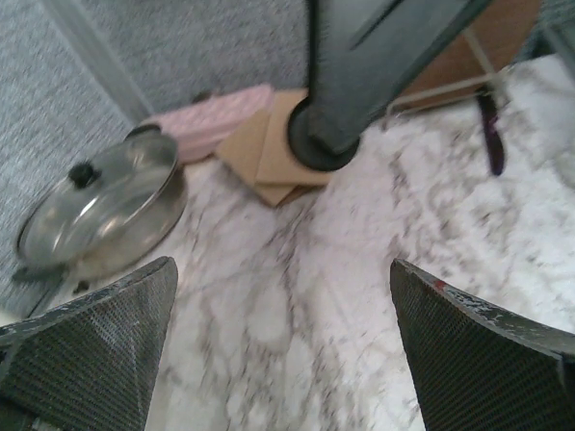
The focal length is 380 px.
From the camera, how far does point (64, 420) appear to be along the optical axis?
7.7cm

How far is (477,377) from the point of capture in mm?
80

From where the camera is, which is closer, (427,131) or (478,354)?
(478,354)

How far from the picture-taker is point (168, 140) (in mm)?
591

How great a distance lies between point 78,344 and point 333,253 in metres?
0.33

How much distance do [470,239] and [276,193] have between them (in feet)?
0.78

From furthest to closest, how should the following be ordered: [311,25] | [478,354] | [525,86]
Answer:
[525,86] → [311,25] → [478,354]

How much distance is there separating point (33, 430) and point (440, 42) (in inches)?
5.74

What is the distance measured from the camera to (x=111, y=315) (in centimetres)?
9.6

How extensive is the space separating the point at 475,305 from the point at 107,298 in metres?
0.10

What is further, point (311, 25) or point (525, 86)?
point (525, 86)

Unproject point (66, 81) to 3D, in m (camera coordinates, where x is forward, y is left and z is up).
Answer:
(0.685, 0.404, 0.246)

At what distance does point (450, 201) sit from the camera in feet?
1.30

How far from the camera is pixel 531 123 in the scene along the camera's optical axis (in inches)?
17.03

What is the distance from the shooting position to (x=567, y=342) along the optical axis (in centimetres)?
6.9

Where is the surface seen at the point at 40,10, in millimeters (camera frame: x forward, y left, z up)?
(647, 425, 354)

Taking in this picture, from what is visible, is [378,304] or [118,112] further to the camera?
[118,112]

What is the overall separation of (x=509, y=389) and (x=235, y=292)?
367mm

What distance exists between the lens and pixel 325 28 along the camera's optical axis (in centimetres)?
12.6

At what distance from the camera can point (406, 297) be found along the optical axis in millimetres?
127

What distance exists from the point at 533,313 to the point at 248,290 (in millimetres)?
264

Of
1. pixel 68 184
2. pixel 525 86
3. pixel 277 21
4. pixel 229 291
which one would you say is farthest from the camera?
pixel 277 21

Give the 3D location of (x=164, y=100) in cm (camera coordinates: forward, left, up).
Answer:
(78.5, 25.7, 24.0)
